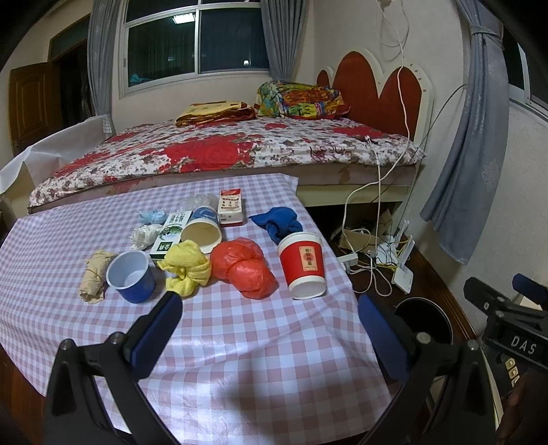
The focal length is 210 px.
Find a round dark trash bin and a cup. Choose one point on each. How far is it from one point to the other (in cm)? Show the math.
Round dark trash bin: at (423, 316), depth ≈ 49.9 cm
Cup: at (299, 251), depth ≈ 28.9 cm
Difference across the image ≈ 51.8 cm
Depth difference = 49.9 - 28.9 = 21.0 cm
Straight-line distance = √(difference across the image² + depth difference²) = √(51.8² + 21.0²) = 55.9 cm
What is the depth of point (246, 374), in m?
0.175
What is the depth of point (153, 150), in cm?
66.0
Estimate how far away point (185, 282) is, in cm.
29.0
